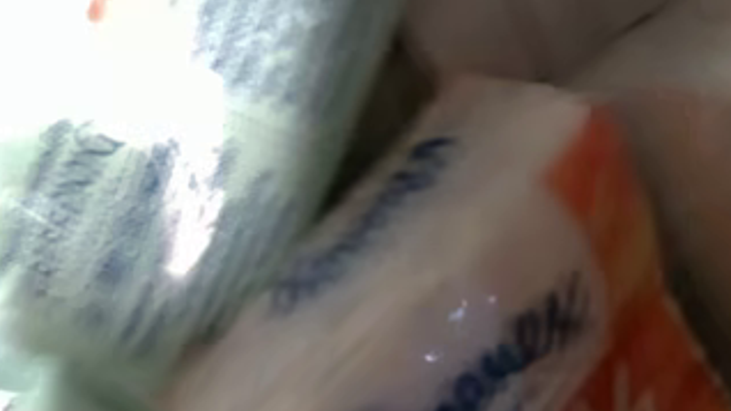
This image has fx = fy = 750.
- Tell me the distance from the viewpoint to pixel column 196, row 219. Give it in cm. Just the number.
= 6.9
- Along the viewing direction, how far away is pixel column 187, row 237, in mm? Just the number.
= 69
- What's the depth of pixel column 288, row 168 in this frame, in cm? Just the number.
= 7.0
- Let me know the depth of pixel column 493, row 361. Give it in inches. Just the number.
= 2.5
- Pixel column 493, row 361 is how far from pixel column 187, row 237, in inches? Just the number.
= 1.2
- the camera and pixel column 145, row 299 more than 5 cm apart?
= Yes
